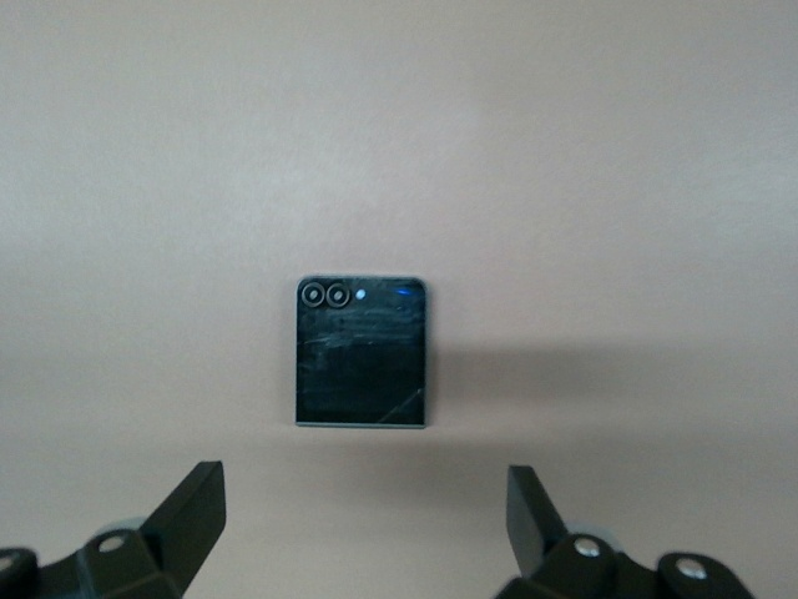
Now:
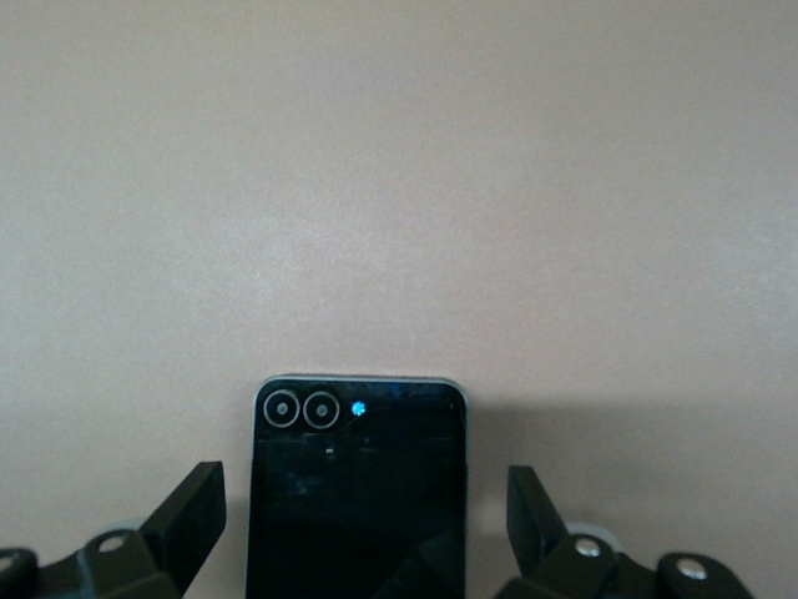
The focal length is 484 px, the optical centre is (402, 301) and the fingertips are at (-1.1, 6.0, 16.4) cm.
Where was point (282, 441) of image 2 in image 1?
[314, 314]
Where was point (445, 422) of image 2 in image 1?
[413, 304]
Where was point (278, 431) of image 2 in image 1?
[312, 308]
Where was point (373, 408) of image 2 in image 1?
[369, 294]
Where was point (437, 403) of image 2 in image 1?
[408, 291]
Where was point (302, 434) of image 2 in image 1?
[326, 311]
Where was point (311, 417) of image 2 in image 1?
[331, 299]
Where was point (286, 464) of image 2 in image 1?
[316, 335]
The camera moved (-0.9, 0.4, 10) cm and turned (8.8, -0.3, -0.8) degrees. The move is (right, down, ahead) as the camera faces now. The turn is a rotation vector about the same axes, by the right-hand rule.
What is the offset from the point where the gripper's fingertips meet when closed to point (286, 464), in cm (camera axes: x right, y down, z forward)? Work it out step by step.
Same point in image 1: (316, 335)
Lens distortion: small
With the camera's turn undone = (316, 335) rotated by (-8.8, 0.3, 0.8) degrees = (316, 410)
Parallax in y = 410 - 464 = -54 px
Pixels from centre = 410 - 301 = 109 px
Depth = (focal length * move down - pixels from centre * move ahead) / parallax = (484 * 0.4 - 109 * 10) / (-54) = (193.6 - 1090) / (-54) = -896.4 / (-54) = 16.6 cm
Right of the camera = (x - centre x) * depth / focal length = (286 - 402) * 16.6 / 484 = -4.0 cm
Down from the camera = (y - centre y) * depth / focal length = (464 - 301) * 16.6 / 484 = 5.6 cm
Offset = (right, down, depth) - fingertips = (-4.0, 5.6, 16.6) - (-1.1, 6.0, 16.4) = (-2.9, -0.4, 0.2) cm
Would the fingertips close on that exact spot? maybe
